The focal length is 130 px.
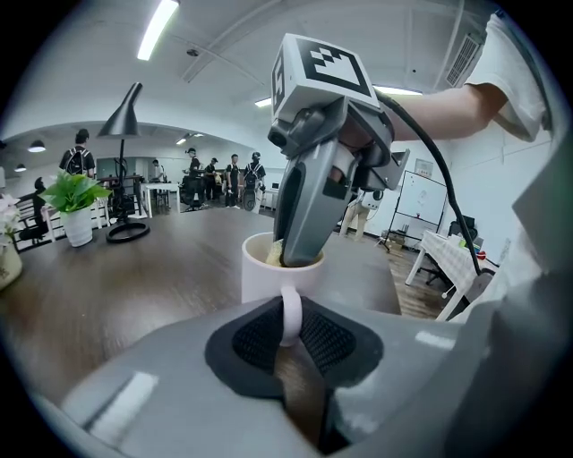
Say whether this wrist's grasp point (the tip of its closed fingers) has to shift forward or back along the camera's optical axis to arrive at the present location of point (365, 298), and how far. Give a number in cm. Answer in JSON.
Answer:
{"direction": "forward", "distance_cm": 8.5}

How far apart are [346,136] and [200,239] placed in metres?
0.37

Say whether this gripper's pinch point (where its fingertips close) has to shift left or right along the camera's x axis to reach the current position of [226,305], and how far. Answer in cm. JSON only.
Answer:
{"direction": "left", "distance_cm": 8.7}

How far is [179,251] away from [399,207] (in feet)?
10.76

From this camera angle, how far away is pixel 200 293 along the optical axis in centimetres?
16.1

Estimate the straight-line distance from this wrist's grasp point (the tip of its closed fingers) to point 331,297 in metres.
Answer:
0.12

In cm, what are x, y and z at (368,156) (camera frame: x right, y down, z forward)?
(6.8, -6.5, 9.7)

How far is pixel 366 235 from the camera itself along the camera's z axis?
3255 millimetres

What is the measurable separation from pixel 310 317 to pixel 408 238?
3.92 metres

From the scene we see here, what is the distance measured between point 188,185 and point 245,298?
3.15m

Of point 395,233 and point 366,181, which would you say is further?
point 395,233

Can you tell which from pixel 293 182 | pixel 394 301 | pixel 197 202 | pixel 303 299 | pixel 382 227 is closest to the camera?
pixel 303 299

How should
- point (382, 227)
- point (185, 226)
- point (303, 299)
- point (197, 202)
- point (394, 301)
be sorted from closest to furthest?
point (303, 299) → point (394, 301) → point (185, 226) → point (197, 202) → point (382, 227)

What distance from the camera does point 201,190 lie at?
8.423 feet

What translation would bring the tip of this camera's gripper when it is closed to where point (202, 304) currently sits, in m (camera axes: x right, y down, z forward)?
(-0.119, 0.042, 0.036)

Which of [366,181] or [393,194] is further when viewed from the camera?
[393,194]

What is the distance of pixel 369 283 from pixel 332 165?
9.79 inches

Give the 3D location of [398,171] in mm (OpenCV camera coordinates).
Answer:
(116, -63, 112)

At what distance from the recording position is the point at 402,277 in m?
1.53

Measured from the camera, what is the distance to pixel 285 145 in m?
0.12

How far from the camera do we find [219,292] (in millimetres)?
173

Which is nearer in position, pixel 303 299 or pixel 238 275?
pixel 303 299

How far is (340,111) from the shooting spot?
62mm

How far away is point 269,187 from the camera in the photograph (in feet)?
13.91

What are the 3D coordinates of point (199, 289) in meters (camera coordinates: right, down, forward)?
(-0.130, 0.085, 0.168)

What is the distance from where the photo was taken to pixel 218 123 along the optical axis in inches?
110.51

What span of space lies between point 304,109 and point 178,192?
3.58 metres
